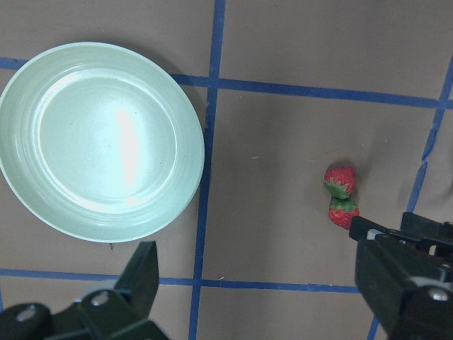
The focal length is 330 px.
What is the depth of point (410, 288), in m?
0.11
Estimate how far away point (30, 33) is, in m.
0.30
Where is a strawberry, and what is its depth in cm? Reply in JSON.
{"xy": [340, 180], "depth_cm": 33.8}
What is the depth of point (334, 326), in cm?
43.4
